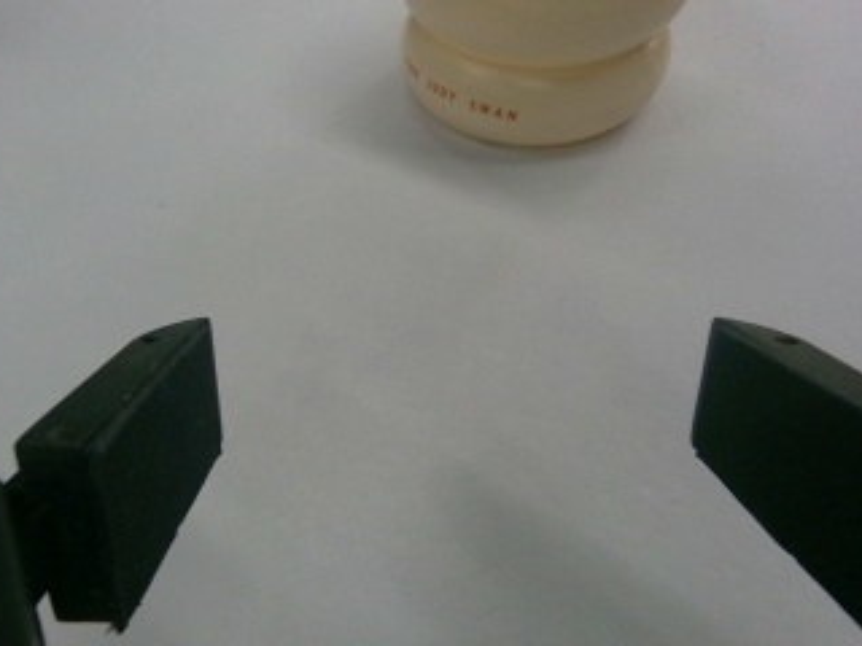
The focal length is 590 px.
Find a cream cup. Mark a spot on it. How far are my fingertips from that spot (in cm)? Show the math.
Where the fingertips would meet: pixel (446, 356), depth ≈ 11.2 cm
Cream cup: pixel (537, 76), depth ≈ 19.4 cm
Forward = object depth − fingertip depth = 19.4 − 11.2 = 8.2 cm
Right of the fingertips ≈ 3.7 cm
Down from the fingertips ≈ -8.8 cm
Distance = √(forward² + right² + down²) = √(8.2² + 3.7² + (-8.8)²) = 12.6 cm
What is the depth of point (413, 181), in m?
0.217
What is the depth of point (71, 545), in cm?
6.6
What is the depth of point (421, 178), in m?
0.217
